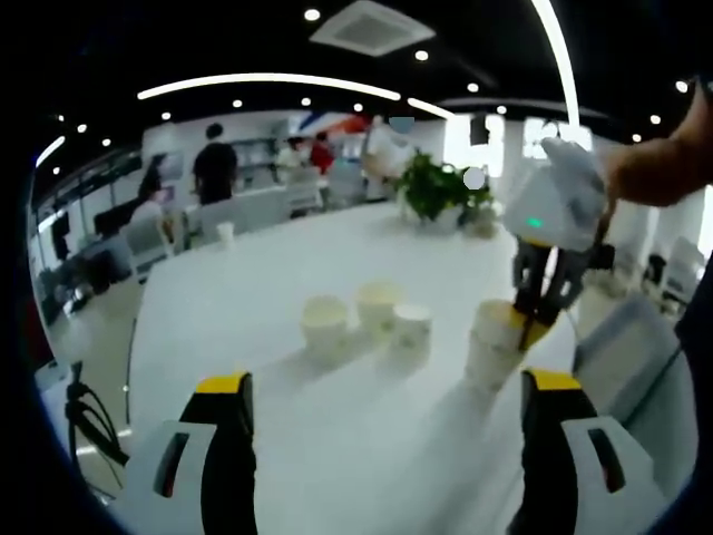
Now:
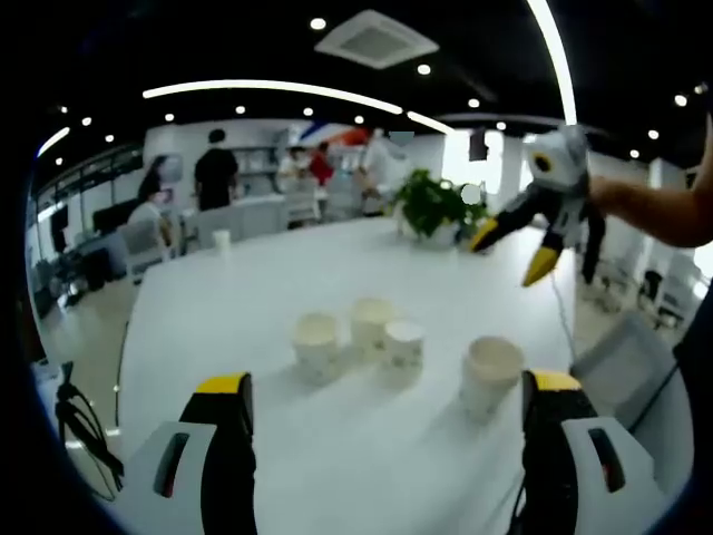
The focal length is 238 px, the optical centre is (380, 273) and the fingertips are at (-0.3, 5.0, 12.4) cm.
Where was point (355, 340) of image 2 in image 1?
[364, 324]
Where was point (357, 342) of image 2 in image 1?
[365, 326]
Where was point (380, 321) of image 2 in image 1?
[388, 303]
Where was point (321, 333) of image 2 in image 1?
[330, 315]
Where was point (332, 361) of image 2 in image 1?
[341, 345]
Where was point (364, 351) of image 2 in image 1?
[373, 334]
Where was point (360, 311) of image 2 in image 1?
[367, 295]
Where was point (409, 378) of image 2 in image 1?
[418, 357]
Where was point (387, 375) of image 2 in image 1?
[395, 355]
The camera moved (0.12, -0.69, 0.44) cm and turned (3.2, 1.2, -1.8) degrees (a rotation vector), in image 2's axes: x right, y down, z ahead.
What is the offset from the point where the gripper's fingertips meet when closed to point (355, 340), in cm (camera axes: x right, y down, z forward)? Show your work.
Same point in image 1: (364, 324)
Lens distortion: small
With the camera's turn undone = (364, 324) rotated by (-3.2, -1.2, 1.8) degrees = (357, 338)
Disparity in x = 357 - 355 = 2 px, too small to triangulate
Depth ≈ 33.9 cm
Right of the camera ≈ -3.6 cm
Down from the camera ≈ 9.8 cm
From the fingertips = (right, down, depth) - fingertips = (-3.6, 9.8, 33.9) - (-0.3, 5.0, 12.4) = (-3.3, 4.8, 21.5) cm
If I closed now, would that point be between the fingertips? no
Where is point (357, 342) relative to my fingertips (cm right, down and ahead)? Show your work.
Same point in image 1: (365, 326)
Lens distortion: small
With the camera's turn undone = (365, 326) rotated by (-3.2, -1.2, 1.8) degrees = (358, 340)
Disparity in y = 340 - 342 = -2 px, too small to triangulate
Depth ≈ 34.0 cm
Right of the camera ≈ -3.4 cm
Down from the camera ≈ 10.2 cm
From the fingertips = (right, down, depth) - fingertips = (-3.4, 10.2, 34.0) - (-0.3, 5.0, 12.4) = (-3.1, 5.2, 21.6) cm
If I closed now, would that point be between the fingertips? no
